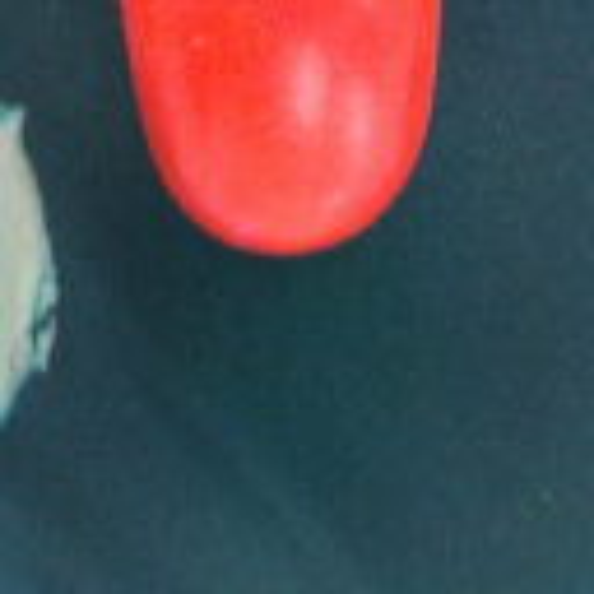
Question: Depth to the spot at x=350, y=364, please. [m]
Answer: 0.149 m

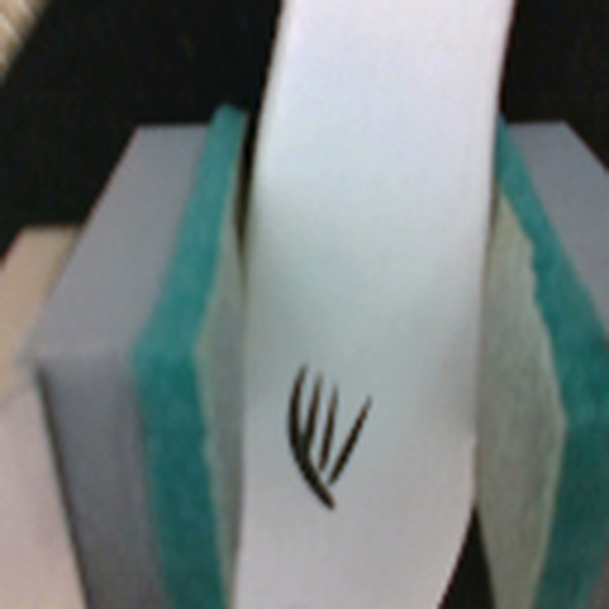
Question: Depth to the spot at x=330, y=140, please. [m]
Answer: 0.072 m

